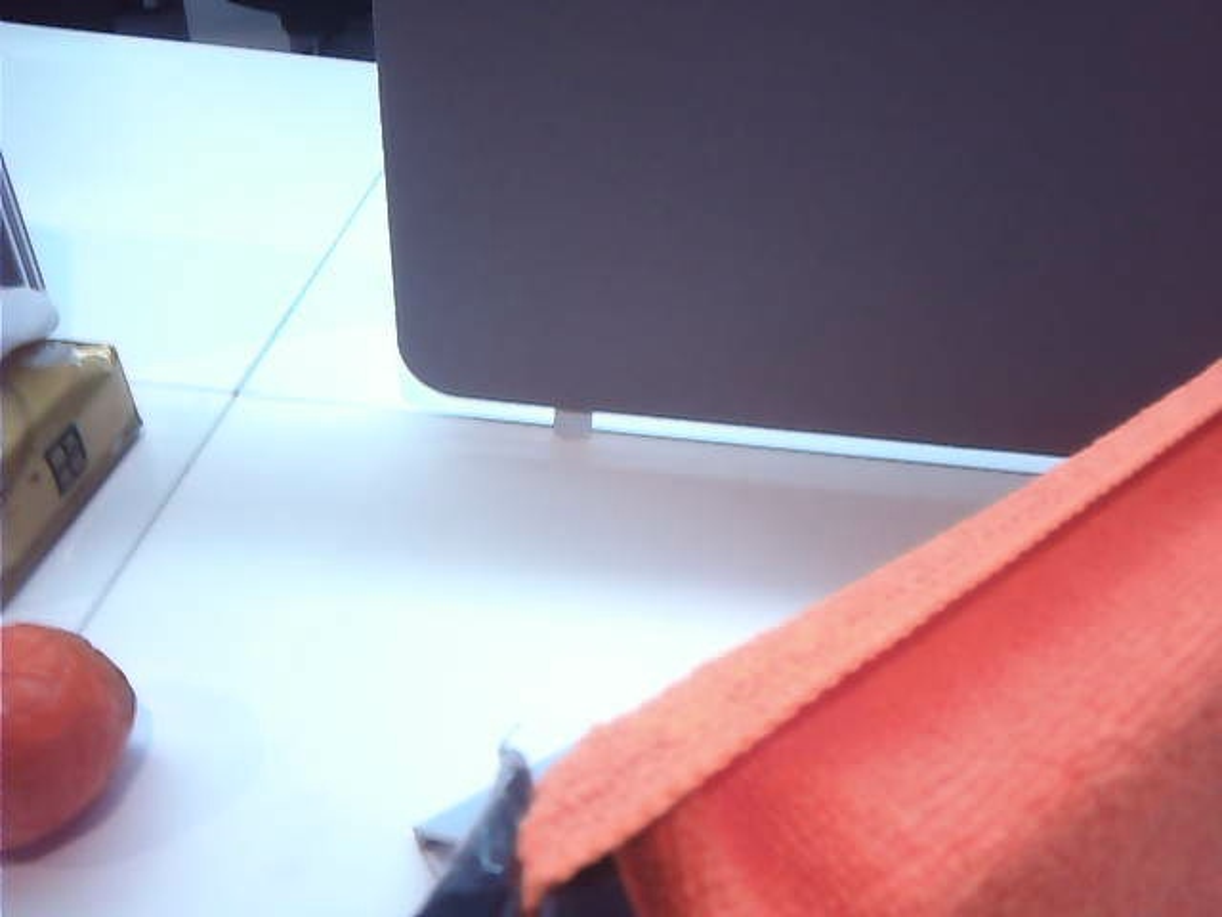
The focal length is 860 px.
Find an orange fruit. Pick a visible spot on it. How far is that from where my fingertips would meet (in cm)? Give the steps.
Where the fingertips would meet: pixel (542, 808), depth ≈ 9.5 cm
Orange fruit: pixel (69, 702), depth ≈ 28.2 cm
Ahead = object depth − fingertip depth = 28.2 − 9.5 = 18.7 cm
Right of the fingertips ≈ -17.1 cm
Down from the fingertips ≈ 4.0 cm
Distance = √(ahead² + right² + down²) = √(18.7² + (-17.1)² + 4.0²) = 25.7 cm
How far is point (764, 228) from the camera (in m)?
0.435
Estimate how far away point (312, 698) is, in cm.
36.3
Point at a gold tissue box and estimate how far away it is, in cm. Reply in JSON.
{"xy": [69, 409], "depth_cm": 41.4}
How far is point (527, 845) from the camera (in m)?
0.083
